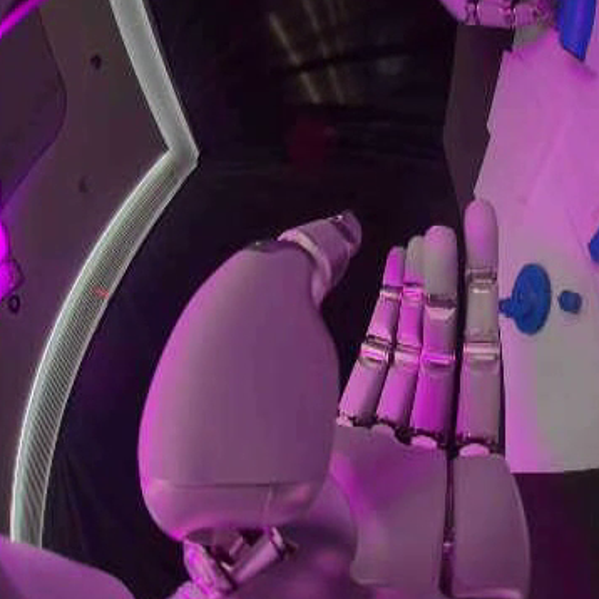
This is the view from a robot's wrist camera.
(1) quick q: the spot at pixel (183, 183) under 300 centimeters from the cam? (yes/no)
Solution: yes
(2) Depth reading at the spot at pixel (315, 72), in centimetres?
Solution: 75.8 centimeters from the camera.
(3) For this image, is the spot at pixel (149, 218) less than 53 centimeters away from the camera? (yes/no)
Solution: no
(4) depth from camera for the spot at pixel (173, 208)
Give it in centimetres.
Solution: It's 123.4 centimeters away.
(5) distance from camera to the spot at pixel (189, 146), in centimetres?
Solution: Somewhere near 117.8 centimeters.
